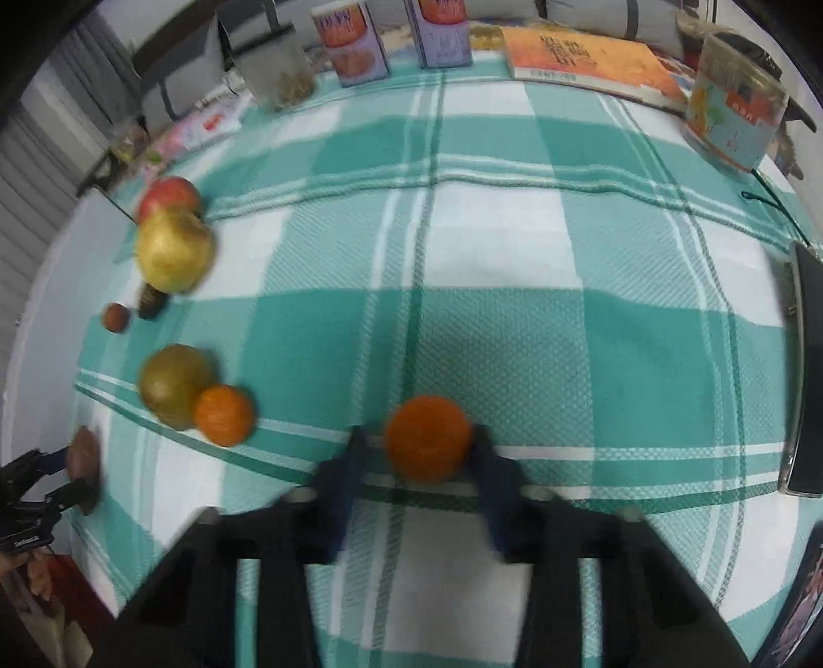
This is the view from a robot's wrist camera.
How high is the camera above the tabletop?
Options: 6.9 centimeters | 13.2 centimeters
13.2 centimeters
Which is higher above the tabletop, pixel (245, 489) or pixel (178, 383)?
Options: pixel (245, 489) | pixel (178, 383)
pixel (178, 383)
